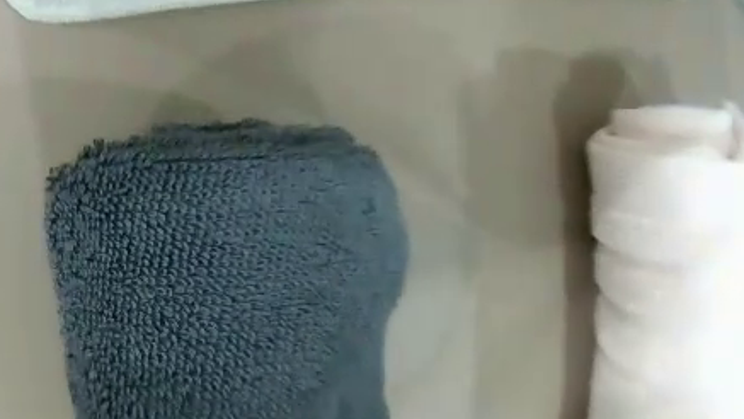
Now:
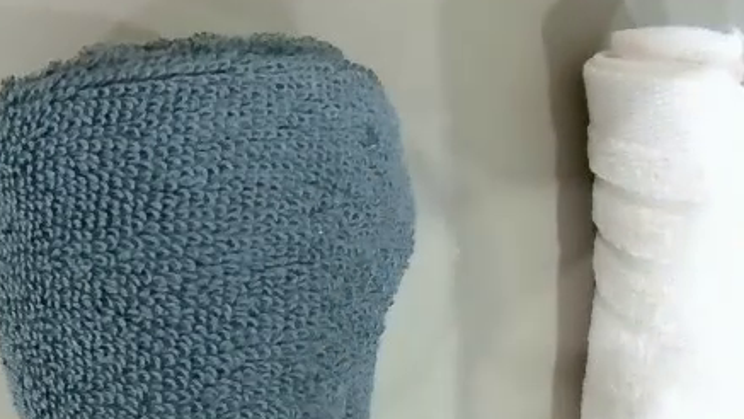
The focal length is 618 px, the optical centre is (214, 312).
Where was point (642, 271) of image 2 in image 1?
[640, 327]
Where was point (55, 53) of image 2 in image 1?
[132, 130]
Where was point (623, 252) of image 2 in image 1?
[623, 310]
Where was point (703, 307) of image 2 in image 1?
[691, 356]
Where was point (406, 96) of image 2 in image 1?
[431, 172]
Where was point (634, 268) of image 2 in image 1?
[633, 324]
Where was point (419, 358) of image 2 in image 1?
[438, 402]
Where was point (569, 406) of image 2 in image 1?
out of view
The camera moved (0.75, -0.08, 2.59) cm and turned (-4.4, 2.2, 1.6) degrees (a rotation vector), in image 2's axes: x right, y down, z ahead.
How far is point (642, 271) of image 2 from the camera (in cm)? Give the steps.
Same point in image 1: (640, 327)
Lens distortion: too large to triangulate
Depth by eye ≈ 15.4 cm
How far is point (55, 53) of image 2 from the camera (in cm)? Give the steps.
Same point in image 1: (132, 130)
Lens distortion: too large to triangulate
Depth by eye ≈ 13.9 cm
